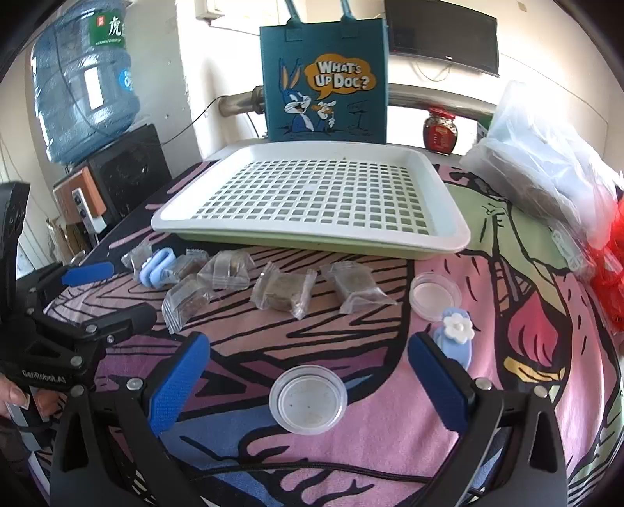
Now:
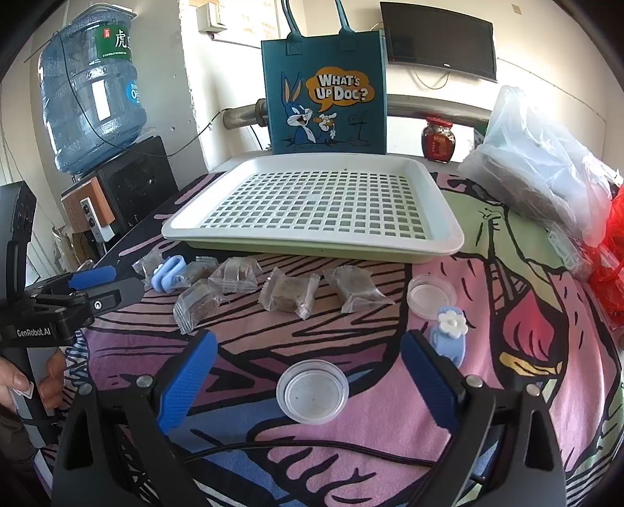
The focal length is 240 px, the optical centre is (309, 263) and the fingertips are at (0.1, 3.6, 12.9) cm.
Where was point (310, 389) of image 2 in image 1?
[304, 396]
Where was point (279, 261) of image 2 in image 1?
[273, 254]
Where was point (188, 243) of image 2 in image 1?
[178, 235]
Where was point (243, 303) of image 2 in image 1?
[234, 300]
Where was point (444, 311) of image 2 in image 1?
[449, 314]
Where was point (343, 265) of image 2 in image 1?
[341, 261]
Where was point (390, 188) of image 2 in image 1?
[391, 179]
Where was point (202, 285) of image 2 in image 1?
[191, 281]
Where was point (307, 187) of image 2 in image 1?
[304, 176]
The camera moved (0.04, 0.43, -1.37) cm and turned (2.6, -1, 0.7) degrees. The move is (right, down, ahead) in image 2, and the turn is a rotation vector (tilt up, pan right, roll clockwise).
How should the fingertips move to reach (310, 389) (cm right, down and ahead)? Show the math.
Match in image 1: (304, 396)
Lens distortion: significant, but it mostly cancels in the depth
With the camera's turn undone = (304, 396) rotated by (-2.6, 1, -0.7) degrees = (310, 411)
Shift in y = 411 - 389 = 22 px
Pixels from centre = 411 - 263 = 148 px
Depth = (focal length · move down - pixels from centre · move ahead) / shift = (240 · 0.43 - 148 · (-1.37)) / 22 = (103.2 - (-202.76)) / 22 = 305.96 / 22 = 13.9 cm
Right of the camera ≈ 0.1 cm
Down from the camera ≈ 8.1 cm
From the fingertips = (right, down, depth) - fingertips = (0.1, 8.1, 13.9) - (0.1, 3.6, 12.9) = (0.0, 4.5, 1.0) cm
Between the fingers? no
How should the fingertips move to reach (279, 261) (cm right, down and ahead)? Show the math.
Match in image 1: (273, 254)
Lens distortion: small
With the camera's turn undone = (273, 254) rotated by (-2.6, 1, -0.7) degrees = (277, 265)
Shift in y = 265 - 261 = 4 px, too small to triangulate
Depth by eye ≈ 23.1 cm
Right of the camera = (x - centre x) · depth / focal length = (279 - 309) · 23.1 / 240 = -2.9 cm
Down from the camera = (y - centre y) · depth / focal length = (261 - 263) · 23.1 / 240 = -0.2 cm
From the fingertips = (right, down, depth) - fingertips = (-2.9, -0.2, 23.1) - (0.1, 3.6, 12.9) = (-3.0, -3.8, 10.2) cm
Between the fingers? no
